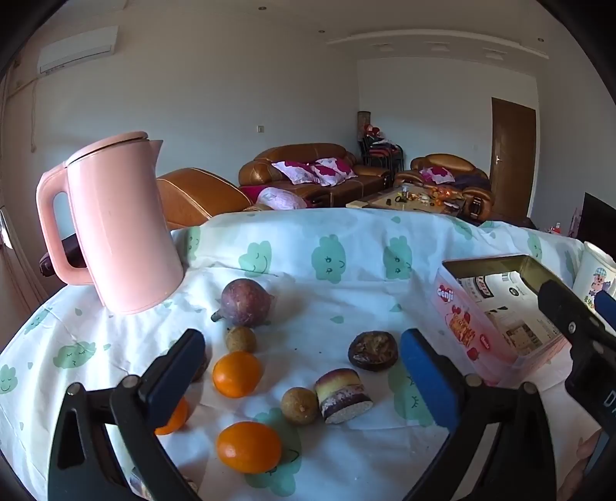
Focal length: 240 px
depth of the surface at column 364, row 82
(a) 6876 millimeters (b) 3524 millimeters
(b)
Give the depth of the surface at column 208, row 182 relative to the camera.
(a) 1111 millimeters (b) 640 millimeters
(a)
what depth is the surface at column 383, row 197 at
(a) 1837 millimeters (b) 855 millimeters
(a)
Could you work out the distance between the surface at column 203, row 237 and the surface at column 333, row 121?
(a) 31005 millimeters (b) 7869 millimeters (c) 3964 millimeters (d) 15620 millimeters
(c)
Which is closer to where the photo was taken from, the surface at column 333, row 121 or the surface at column 445, row 242?
(a) the surface at column 445, row 242 (b) the surface at column 333, row 121
(a)
which of the surface at column 203, row 237 and the surface at column 218, row 333 does the camera see from farther away
(a) the surface at column 218, row 333 (b) the surface at column 203, row 237
(b)
